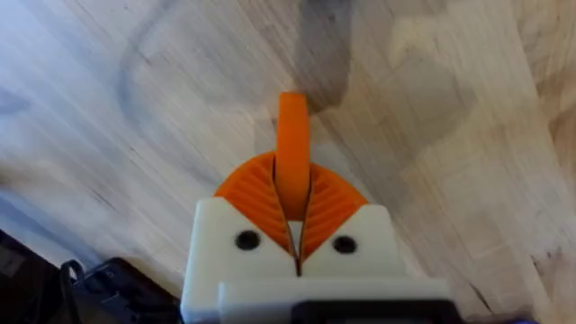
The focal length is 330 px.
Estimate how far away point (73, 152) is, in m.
0.263
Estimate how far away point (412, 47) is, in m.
0.215
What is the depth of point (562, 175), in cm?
26.4
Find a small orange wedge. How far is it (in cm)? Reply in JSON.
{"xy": [292, 162], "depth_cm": 18.5}
